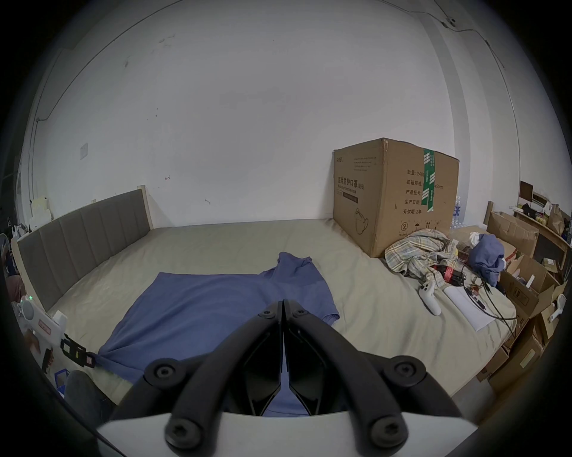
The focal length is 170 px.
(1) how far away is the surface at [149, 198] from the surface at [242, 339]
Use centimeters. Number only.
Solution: 156.3
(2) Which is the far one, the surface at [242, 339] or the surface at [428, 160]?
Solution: surface at [428, 160]
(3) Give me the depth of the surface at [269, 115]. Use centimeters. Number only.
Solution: 97.0
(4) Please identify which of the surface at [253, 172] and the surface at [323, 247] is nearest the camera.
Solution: surface at [323, 247]
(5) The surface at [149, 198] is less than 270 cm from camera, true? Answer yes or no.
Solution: Yes.
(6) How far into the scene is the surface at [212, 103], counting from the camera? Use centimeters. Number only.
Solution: 90.5
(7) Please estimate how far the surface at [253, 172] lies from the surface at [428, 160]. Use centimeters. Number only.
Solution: 102.6
